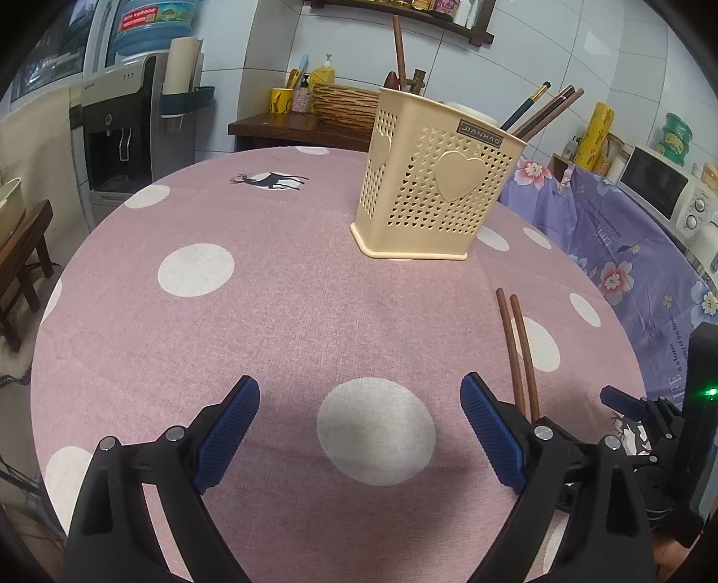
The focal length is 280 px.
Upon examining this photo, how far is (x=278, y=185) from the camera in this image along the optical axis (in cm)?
33.3

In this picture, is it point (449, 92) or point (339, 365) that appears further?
point (449, 92)

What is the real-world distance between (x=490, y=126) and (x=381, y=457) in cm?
25.2

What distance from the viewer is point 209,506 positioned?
8.9cm

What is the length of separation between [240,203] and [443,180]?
22.1cm

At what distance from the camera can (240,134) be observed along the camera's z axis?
64.1 centimetres

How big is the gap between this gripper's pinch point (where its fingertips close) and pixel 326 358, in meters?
0.045

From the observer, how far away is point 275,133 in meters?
0.644

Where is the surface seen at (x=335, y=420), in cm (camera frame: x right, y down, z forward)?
(-1.3, 6.6, 14.2)

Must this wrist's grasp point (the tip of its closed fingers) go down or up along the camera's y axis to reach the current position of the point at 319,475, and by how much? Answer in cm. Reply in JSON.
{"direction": "down", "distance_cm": 5.3}

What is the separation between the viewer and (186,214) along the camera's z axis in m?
0.250

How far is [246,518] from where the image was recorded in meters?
0.091

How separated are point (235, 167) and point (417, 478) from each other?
1.466ft

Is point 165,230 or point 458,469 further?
point 165,230

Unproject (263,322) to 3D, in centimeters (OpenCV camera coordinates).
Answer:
(-6.5, 1.5, 17.8)

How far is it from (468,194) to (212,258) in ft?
0.780

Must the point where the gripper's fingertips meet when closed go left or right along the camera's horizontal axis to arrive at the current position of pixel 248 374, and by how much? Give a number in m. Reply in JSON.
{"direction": "left", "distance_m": 0.065}

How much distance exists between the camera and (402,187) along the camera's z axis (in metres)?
0.210

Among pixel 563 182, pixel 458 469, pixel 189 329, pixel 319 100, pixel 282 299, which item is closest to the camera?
pixel 458 469

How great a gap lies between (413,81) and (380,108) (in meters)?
0.893

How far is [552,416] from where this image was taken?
167mm

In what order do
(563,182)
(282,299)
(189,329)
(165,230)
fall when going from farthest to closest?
(563,182) > (165,230) > (282,299) > (189,329)

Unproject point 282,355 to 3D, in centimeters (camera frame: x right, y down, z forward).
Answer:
(-4.8, 3.4, 16.3)

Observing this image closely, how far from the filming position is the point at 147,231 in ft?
0.706

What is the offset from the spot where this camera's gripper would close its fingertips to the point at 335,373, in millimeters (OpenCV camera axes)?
(-14, 10, 33)

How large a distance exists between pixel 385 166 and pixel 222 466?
22.1 cm

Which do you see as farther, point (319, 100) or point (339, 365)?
point (319, 100)
